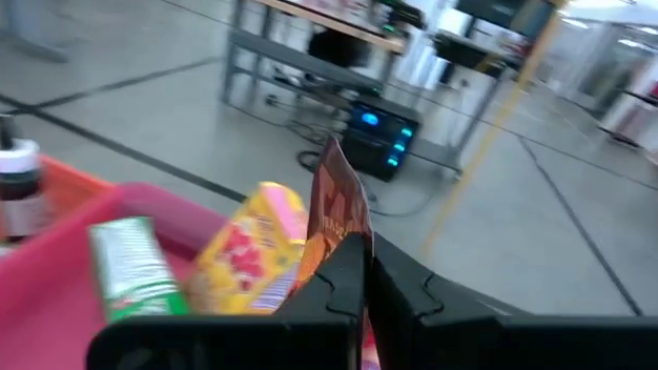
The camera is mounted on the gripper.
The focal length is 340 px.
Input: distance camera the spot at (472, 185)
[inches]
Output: 109.9 in
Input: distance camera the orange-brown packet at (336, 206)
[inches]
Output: 5.1 in
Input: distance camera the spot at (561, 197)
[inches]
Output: 124.7 in
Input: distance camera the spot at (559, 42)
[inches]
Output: 235.3 in
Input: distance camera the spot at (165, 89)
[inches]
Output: 100.5 in
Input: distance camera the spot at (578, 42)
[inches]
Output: 230.6 in
